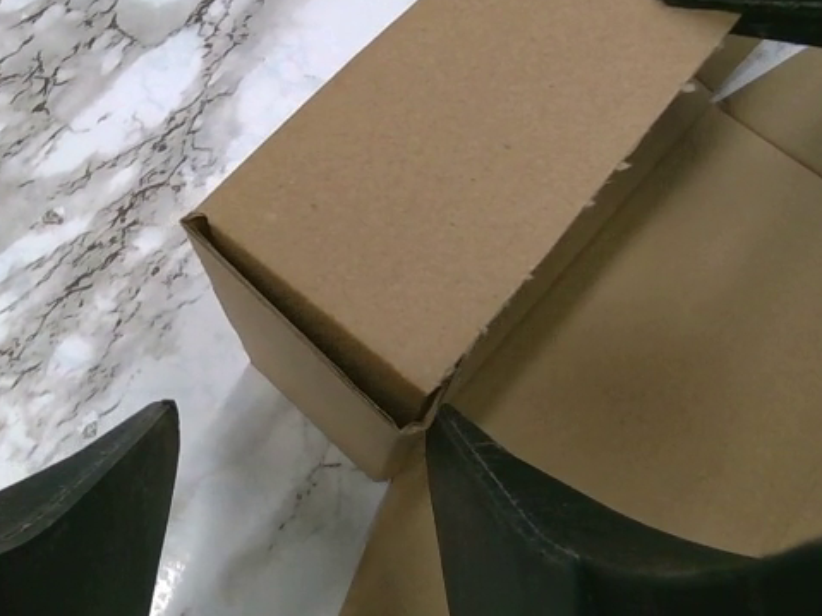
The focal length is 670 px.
### How far are you from the box at (513,220)? Measure from the fingertips.
(a) 1.4 inches
(b) 2.7 inches
b

